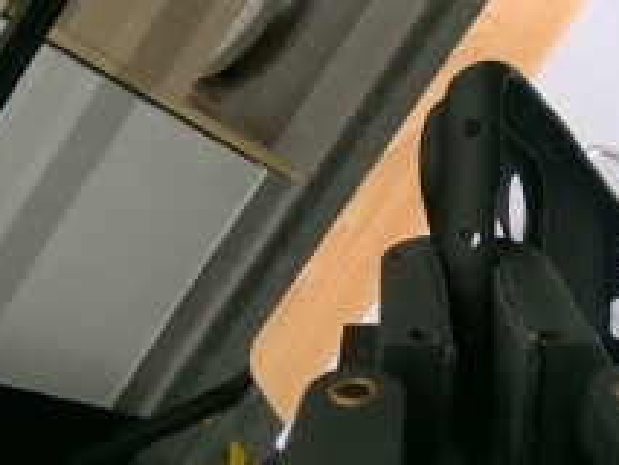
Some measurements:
Q1. Can you tell how far the point at column 608, row 97 is from the camera? Roughly is fine. Reply in plain English.
A1. Close to 323 millimetres.

Q2. How far from the point at column 608, row 457 is the point at column 338, row 248? Roughly is fine. Reply in plain English.
A2. Around 396 millimetres.

Q3. How far is the point at column 167, row 91 from me, looking through this camera? Roughly is fine. Reply in plain English.
A3. The camera is 1358 millimetres from the point at column 167, row 91.

Q4. how far is the point at column 24, row 422 from the point at column 24, row 193 in real life
Roughly is fine. Reply in plain English.
A4. Just about 431 millimetres.

